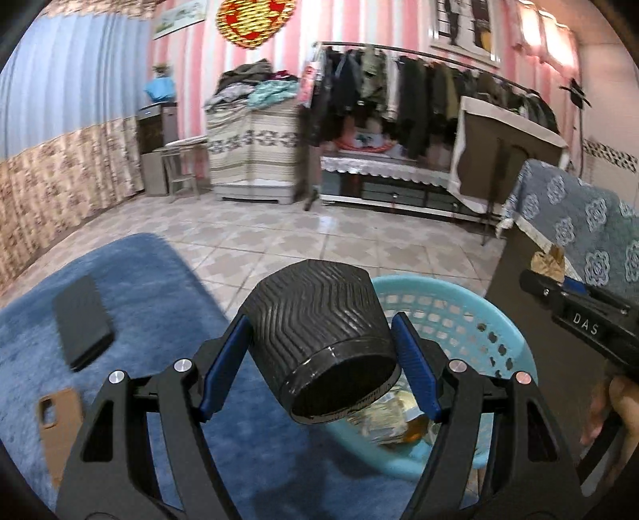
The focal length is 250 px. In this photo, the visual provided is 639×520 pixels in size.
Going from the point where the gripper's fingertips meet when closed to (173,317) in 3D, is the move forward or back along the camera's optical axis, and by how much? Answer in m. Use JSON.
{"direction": "forward", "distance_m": 0.096}

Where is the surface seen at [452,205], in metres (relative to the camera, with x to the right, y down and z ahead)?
(1.115, -0.414, 1.833)

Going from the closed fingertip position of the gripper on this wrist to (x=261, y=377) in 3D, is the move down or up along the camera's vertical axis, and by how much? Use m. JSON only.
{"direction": "down", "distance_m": 0.071}

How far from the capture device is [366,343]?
0.094 metres

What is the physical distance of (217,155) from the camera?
1.824 m

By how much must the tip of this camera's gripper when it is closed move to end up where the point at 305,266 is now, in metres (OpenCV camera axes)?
(-0.007, -0.029, -0.006)

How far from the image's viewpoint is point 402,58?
1337mm

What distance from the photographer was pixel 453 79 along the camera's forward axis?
1.258 meters

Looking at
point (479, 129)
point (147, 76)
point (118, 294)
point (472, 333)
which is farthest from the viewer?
point (147, 76)

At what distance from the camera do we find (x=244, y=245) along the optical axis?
139.5 centimetres

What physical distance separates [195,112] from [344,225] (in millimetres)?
2046

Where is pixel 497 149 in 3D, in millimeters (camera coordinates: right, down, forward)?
(1251, -737, 1284)

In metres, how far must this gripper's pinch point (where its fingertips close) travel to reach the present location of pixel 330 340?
0.037

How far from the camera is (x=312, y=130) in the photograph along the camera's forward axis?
5.146 ft

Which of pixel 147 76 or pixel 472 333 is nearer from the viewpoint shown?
pixel 472 333

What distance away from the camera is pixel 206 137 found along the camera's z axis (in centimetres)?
178.4

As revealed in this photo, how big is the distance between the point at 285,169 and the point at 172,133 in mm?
1505

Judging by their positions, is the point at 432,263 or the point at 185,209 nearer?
the point at 432,263

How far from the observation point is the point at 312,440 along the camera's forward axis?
14.2cm

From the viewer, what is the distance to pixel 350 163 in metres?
1.824

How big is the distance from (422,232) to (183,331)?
5.629 feet

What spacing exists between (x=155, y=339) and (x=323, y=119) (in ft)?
5.518

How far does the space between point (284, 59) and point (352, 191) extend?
1436mm

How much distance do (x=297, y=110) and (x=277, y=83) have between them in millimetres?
318

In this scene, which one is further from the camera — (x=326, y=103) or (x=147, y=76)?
(x=147, y=76)

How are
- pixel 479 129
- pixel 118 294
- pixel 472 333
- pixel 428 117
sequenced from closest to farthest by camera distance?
pixel 118 294 < pixel 472 333 < pixel 479 129 < pixel 428 117

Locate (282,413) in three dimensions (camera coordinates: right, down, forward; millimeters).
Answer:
(-29, 122, 162)
